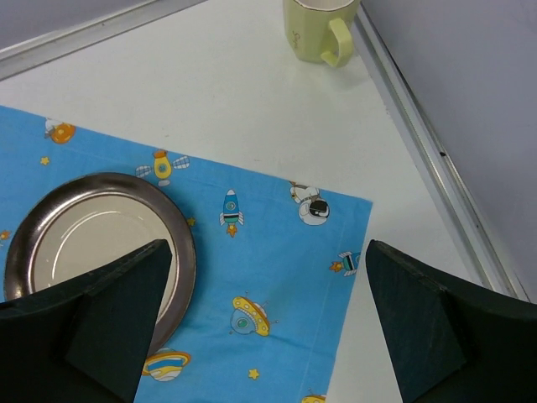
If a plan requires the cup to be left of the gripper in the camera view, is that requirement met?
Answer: No.
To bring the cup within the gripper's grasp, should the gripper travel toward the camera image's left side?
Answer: No.
